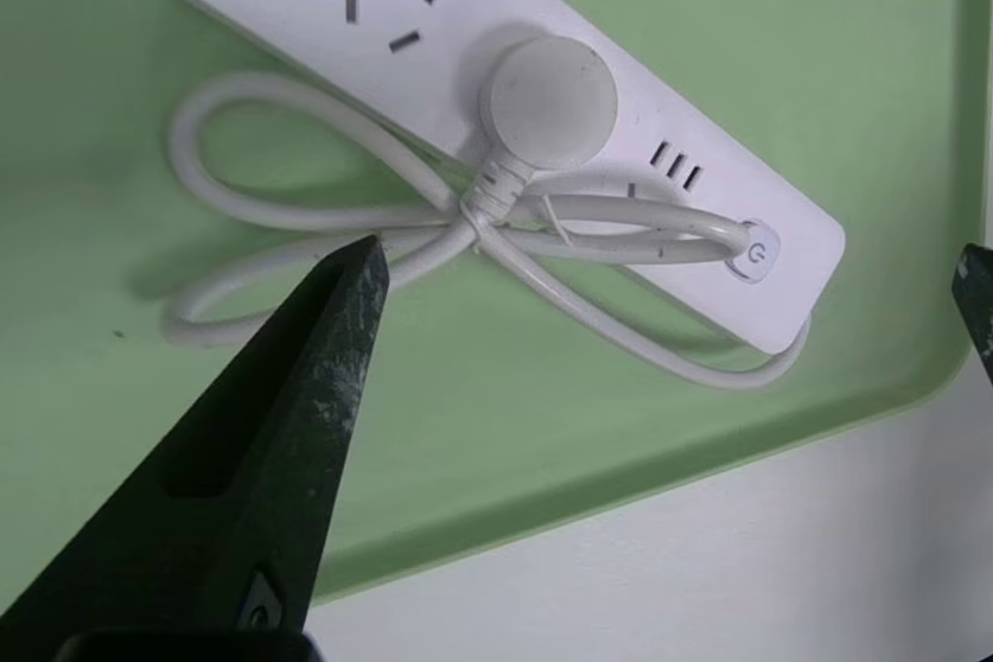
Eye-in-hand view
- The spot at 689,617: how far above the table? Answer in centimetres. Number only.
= 0.0
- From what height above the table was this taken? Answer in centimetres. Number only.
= 22.3
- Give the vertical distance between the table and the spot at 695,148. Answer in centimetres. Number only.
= 3.4
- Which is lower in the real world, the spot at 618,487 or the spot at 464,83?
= spot at 618,487
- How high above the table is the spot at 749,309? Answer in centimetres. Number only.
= 3.4
